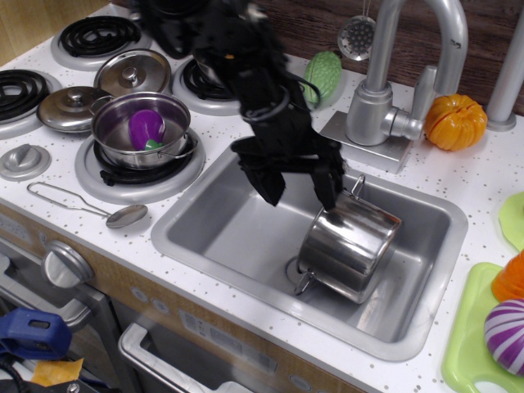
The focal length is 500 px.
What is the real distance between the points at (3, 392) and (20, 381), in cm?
0.9
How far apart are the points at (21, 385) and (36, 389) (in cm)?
0.9
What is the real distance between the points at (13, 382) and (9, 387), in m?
0.003
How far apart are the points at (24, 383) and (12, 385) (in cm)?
0.6
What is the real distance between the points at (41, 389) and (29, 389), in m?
0.006
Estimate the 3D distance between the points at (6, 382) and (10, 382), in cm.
0.2
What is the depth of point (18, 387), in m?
0.26
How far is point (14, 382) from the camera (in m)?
0.26
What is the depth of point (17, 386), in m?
0.26
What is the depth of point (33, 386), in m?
0.26
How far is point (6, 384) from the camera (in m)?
0.26
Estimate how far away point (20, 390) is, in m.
0.26
